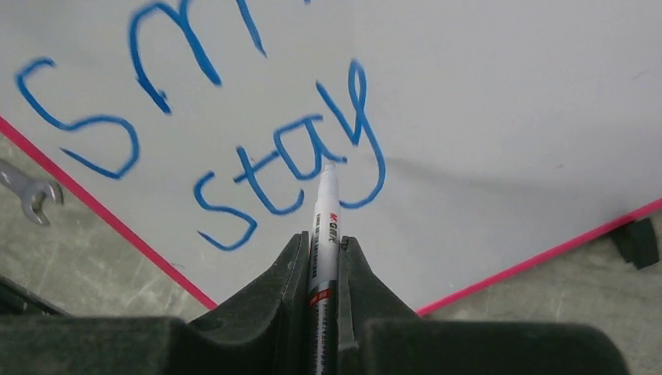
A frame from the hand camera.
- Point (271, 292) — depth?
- about 0.090 metres
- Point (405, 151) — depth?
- about 0.209 metres
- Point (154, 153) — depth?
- about 0.205 metres
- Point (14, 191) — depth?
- about 0.440 metres
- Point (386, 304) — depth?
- about 0.082 metres
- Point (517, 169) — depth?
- about 0.216 metres
